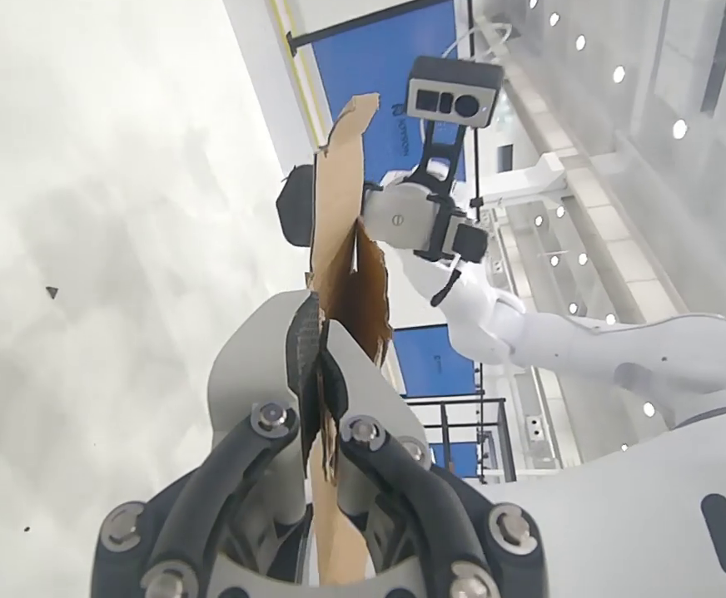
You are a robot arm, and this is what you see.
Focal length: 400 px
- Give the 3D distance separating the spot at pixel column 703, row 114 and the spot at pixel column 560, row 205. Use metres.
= 2.18
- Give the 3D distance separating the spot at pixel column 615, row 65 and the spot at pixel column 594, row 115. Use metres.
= 0.70
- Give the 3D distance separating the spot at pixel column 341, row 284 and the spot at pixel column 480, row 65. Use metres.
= 0.23
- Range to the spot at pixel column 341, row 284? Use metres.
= 0.16
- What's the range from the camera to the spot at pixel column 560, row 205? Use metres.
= 6.50
